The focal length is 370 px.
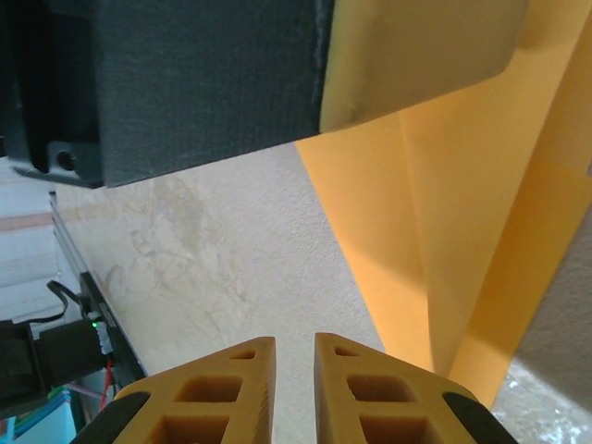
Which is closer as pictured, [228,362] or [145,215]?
[228,362]

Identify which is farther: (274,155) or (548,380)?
(274,155)

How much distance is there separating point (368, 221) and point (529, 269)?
0.155 ft

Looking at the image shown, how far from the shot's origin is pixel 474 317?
98 millimetres

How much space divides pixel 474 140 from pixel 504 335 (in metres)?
0.050

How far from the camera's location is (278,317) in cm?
16.6

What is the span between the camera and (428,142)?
0.324 feet

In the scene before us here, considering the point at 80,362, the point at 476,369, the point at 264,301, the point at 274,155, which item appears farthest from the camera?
the point at 80,362

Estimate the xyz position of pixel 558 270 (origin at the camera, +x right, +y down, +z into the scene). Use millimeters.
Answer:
(59, 11, 81)

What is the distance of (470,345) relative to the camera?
0.327 ft

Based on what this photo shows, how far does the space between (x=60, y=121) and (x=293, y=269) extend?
10.5cm

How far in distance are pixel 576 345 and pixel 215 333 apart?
0.181m

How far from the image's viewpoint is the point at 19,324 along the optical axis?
378 mm

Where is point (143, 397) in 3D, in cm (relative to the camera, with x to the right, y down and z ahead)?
(-2.6, 3.1, 6.3)

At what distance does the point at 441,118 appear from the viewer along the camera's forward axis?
9.5cm

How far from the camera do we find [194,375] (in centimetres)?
7.1

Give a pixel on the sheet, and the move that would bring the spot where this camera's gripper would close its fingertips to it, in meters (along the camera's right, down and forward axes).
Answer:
(462, 231), offset (0.044, -0.031, 0.003)

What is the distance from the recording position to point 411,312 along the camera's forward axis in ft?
0.369
